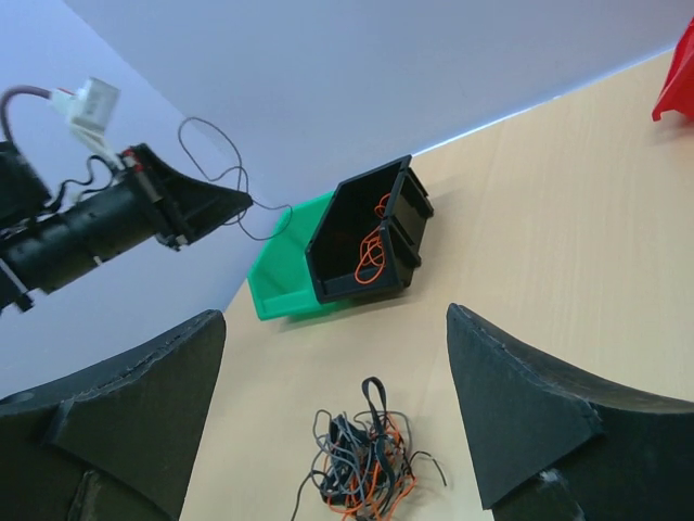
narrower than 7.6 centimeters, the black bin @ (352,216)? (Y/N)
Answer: N
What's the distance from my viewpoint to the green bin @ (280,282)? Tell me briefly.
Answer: The camera is 62.7 centimeters from the green bin @ (280,282).
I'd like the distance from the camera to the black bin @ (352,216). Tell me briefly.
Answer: Depth: 60.0 centimeters.
